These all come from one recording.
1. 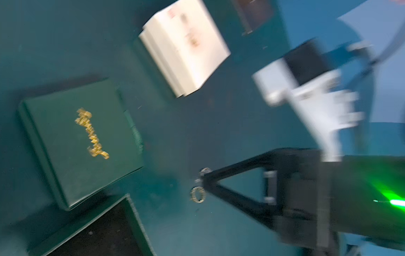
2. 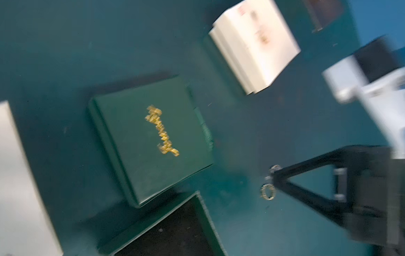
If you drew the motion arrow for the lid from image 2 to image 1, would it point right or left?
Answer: left
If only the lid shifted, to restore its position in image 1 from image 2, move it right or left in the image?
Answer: left
